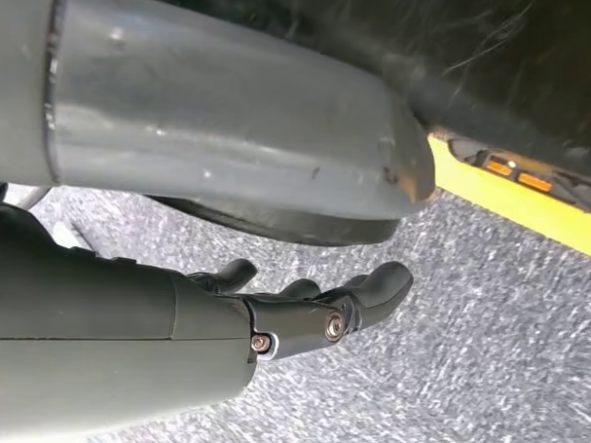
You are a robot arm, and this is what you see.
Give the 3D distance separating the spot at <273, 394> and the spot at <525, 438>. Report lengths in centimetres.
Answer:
Somewhere around 38 centimetres.
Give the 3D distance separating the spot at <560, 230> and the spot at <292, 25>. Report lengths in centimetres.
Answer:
Somewhere around 48 centimetres.
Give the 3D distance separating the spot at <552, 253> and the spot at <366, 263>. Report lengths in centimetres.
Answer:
Somewhere around 22 centimetres.
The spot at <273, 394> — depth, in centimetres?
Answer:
It's roughly 70 centimetres from the lens.
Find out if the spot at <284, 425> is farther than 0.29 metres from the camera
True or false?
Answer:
true
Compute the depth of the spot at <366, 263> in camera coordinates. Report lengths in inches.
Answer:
Approximately 22 inches.
